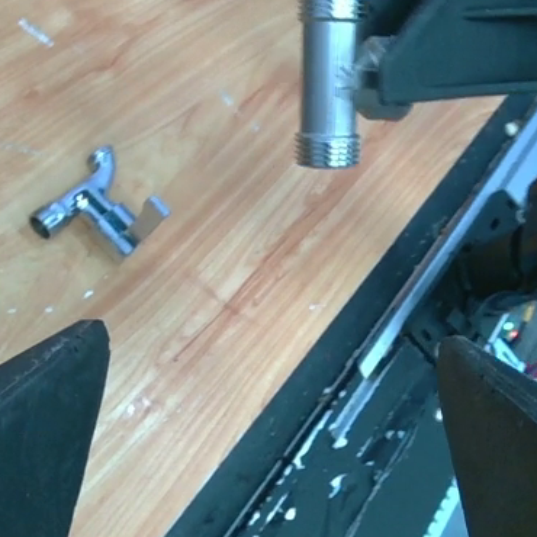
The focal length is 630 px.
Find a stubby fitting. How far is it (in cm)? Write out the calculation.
Position in the image: (333, 2)
Opposite edges: (302, 74), (354, 76)
Apparent size = sqrt((354 - 302)^2 + (76 - 74)^2) = 52 px
Real size ≈ 1.5 cm
Distance = focal length * real size / apparent size = 630 * 1.5 / 52 = 18.2 cm
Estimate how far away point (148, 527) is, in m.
0.374
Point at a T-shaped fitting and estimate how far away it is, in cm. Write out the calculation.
Position in the image: (124, 228)
Opposite edges: (73, 189), (134, 250)
Apparent size = sqrt((134 - 73)^2 + (250 - 189)^2) = 86 px
Real size ≈ 5.3 cm
Distance = focal length * real size / apparent size = 630 * 5.3 / 86 = 38.8 cm
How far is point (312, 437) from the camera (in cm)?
44.3
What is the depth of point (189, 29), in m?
0.490
